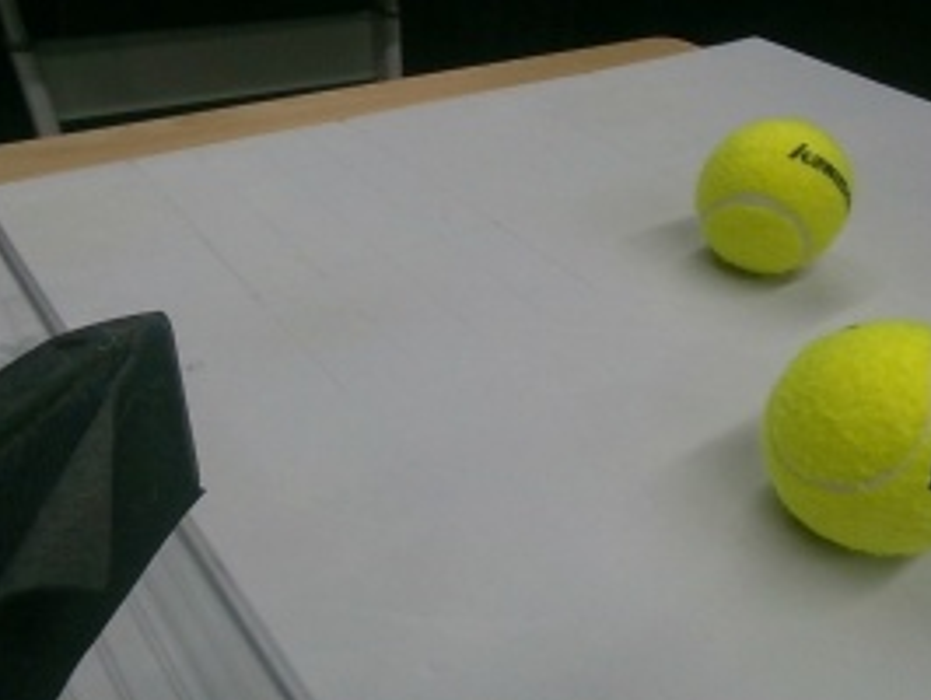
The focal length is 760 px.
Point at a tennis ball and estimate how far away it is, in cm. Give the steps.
Location: (859, 397)
Edge pixels: (860, 328), (868, 552)
Apparent size = sqrt((868 - 860)**2 + (552 - 328)**2) = 224 px
Actual size ~ 6.0 cm
Distance from the camera = focal length * actual size / apparent size = 760 * 6.0 / 224 = 20.4 cm
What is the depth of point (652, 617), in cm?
20.5
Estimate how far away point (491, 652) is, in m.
0.19
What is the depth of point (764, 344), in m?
0.31
